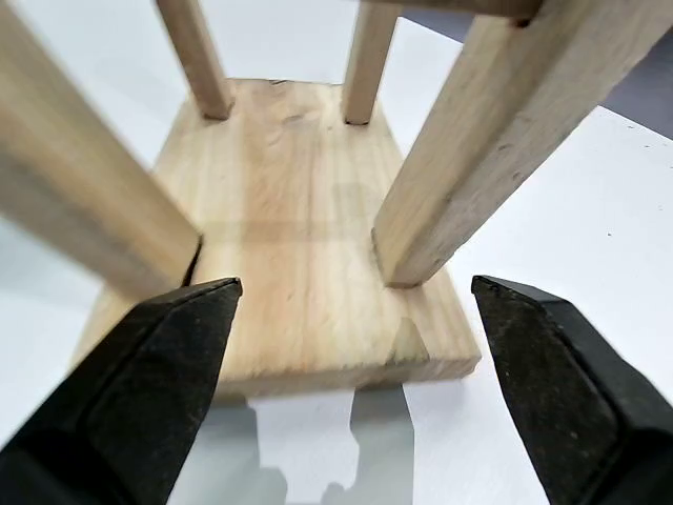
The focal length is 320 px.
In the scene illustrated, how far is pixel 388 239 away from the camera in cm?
13.4

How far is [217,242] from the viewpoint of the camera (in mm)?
142

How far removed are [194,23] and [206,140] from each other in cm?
5.6

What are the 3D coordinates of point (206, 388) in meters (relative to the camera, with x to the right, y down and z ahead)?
(-0.034, 0.030, 0.080)

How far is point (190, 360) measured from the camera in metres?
0.07

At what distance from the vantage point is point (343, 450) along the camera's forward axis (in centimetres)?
11.5

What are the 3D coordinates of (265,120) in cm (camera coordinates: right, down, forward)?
(-5.1, -9.6, 20.7)

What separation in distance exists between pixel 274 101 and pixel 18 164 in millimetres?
185

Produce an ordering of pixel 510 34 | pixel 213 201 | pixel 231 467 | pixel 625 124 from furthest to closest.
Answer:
pixel 625 124, pixel 213 201, pixel 231 467, pixel 510 34

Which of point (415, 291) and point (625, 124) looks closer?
point (415, 291)

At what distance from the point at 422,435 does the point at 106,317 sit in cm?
12.0

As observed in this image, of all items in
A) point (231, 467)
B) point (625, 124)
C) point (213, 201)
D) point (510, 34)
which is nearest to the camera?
point (510, 34)

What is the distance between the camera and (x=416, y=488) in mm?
110

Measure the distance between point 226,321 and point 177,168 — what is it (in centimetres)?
12.1

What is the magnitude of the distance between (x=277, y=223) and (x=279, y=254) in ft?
0.06

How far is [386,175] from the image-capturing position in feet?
0.62

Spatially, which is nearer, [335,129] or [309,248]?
[309,248]

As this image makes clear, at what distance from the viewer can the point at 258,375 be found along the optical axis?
110 millimetres

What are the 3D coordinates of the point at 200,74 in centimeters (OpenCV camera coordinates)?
(-8.0, -10.8, 17.9)

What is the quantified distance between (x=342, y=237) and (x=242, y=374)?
0.245ft

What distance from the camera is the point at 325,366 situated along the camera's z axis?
11.3 cm

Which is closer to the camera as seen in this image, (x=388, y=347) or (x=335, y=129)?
(x=388, y=347)

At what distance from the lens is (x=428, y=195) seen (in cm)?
9.9
